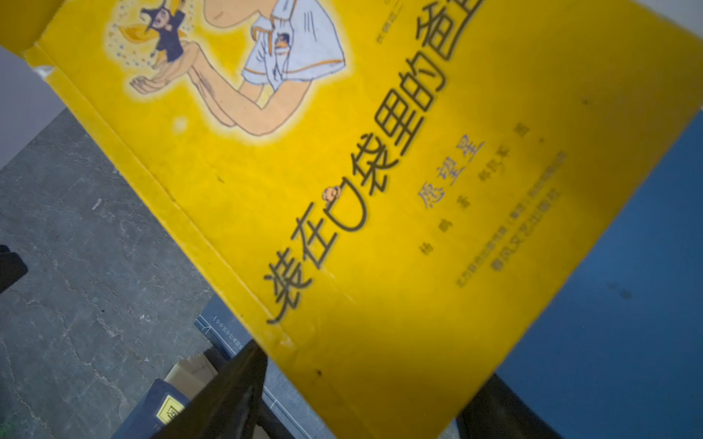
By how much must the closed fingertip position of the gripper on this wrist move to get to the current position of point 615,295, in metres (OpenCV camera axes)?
(0.122, -0.015, 0.019)

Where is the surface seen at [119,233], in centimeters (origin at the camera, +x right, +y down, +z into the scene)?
(-29.3, 2.3, 30.8)

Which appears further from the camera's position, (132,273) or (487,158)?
(132,273)

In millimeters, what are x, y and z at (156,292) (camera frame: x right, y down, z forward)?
(-228, 86, 285)

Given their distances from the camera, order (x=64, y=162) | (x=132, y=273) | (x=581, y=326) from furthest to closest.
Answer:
(x=64, y=162) > (x=132, y=273) > (x=581, y=326)

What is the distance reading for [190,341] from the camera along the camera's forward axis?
268 millimetres

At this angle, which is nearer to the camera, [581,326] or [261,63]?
[261,63]

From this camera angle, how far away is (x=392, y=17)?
0.076 metres

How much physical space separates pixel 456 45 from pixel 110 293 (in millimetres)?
408

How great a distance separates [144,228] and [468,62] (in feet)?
1.246

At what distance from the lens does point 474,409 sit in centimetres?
7.4

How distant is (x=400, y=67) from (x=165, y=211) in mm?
88

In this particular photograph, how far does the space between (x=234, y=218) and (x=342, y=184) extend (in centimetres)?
3.6

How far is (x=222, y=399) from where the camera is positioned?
2.61 inches

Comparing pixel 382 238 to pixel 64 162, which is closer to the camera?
pixel 382 238

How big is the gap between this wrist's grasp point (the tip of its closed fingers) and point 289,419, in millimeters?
196

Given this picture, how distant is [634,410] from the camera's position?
10.4cm

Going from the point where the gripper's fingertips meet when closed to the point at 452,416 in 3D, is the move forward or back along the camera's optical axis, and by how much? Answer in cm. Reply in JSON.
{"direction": "back", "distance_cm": 3.2}

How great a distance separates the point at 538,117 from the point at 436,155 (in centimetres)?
2.7

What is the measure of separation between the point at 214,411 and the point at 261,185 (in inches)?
2.29

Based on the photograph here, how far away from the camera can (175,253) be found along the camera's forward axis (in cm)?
29.3

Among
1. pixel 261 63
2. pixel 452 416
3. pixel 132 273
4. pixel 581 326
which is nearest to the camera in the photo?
pixel 452 416

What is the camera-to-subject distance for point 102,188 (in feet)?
1.068

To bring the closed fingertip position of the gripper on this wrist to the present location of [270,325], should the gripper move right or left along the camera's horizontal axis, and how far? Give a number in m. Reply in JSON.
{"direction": "left", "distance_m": 0.025}

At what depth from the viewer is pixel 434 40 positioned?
7.2cm

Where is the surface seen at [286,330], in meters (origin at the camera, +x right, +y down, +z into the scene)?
(-0.019, 0.031, 0.071)

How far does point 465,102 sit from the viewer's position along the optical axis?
69mm
